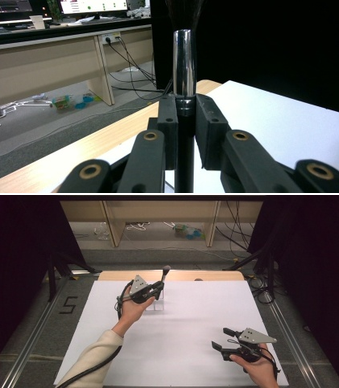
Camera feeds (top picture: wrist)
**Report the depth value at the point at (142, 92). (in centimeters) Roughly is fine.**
About 200 centimeters.

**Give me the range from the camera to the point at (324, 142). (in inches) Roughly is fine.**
About 12 inches.

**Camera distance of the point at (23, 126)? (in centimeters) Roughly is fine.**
About 152 centimeters.

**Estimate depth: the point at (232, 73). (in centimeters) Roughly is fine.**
About 100 centimeters.

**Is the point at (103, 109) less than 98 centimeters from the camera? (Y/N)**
N.

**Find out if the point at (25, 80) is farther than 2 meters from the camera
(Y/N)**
N.

